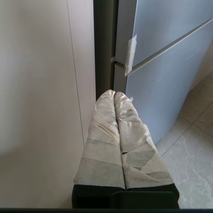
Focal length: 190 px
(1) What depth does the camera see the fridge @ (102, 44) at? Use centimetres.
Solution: 50.2 centimetres
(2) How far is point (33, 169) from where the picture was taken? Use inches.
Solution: 22.8 inches
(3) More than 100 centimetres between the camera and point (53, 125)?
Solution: nope
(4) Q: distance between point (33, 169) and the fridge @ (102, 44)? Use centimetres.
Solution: 41.7 centimetres
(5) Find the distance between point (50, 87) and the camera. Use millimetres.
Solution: 446 millimetres
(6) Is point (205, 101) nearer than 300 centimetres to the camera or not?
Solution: yep
